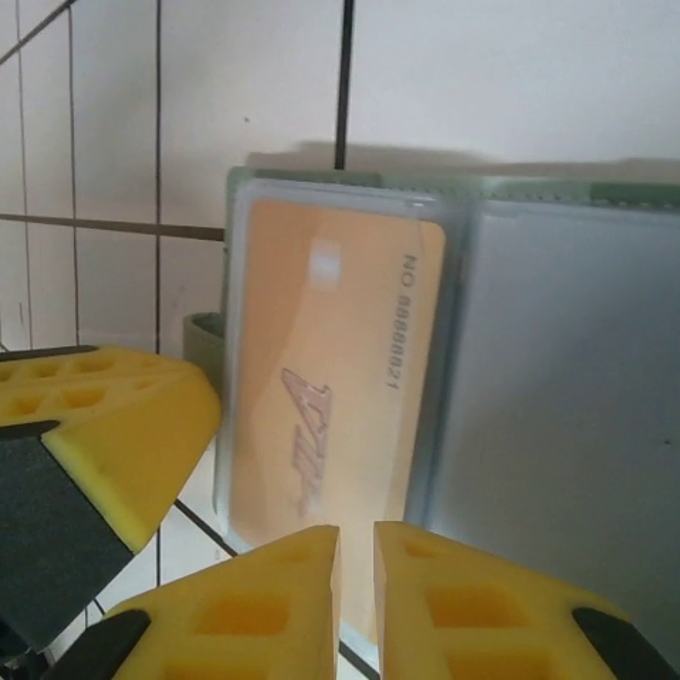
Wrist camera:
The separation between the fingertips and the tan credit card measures 5 cm.
